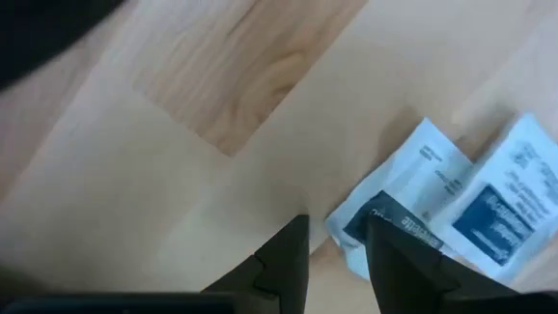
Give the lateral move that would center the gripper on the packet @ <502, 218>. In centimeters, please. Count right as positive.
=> 6.0
